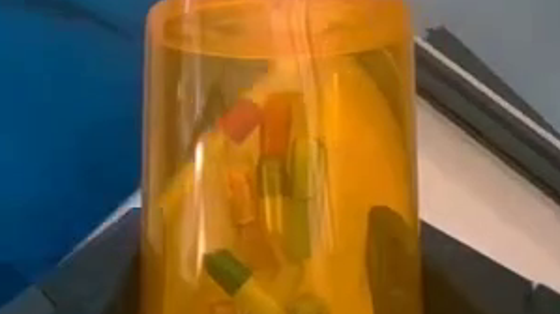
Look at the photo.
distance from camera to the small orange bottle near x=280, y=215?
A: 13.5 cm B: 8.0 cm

B: 8.0 cm

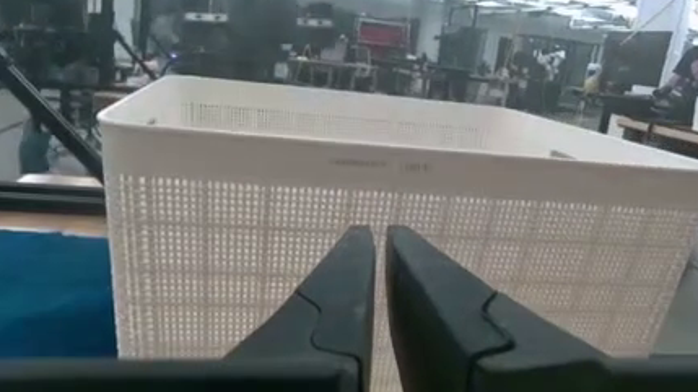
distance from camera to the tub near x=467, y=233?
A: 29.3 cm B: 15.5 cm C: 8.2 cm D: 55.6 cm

A: 29.3 cm

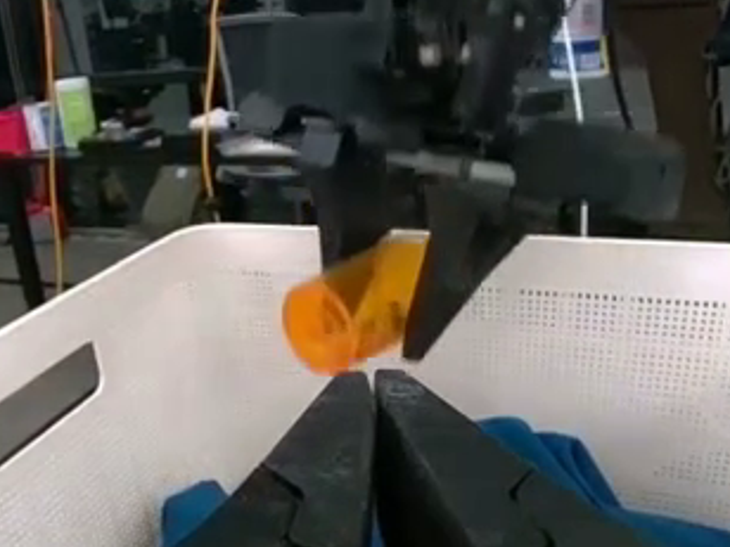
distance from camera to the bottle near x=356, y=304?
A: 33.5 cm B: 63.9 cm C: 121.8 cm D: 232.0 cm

A: 33.5 cm

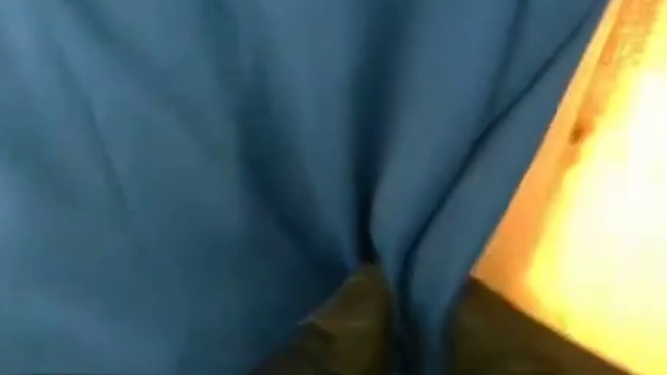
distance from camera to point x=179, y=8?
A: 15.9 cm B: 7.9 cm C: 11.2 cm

C: 11.2 cm

